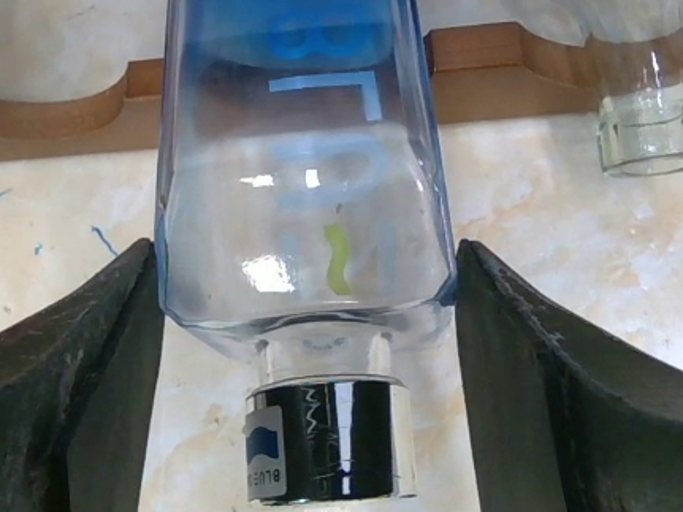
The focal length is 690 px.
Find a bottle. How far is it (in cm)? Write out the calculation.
Position in the image: (303, 224)
Edge pixels: (157, 232), (446, 210)
Span in pixels = sqrt((446 - 157)^2 + (232 - 210)^2) = 290 px
Physical span: about 5.7 cm
Distance = focal length * physical span / span in pixels = 690 * 5.7 / 290 = 13.6 cm
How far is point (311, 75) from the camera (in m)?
0.14
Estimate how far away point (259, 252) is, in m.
0.13
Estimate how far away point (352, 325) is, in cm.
12.7
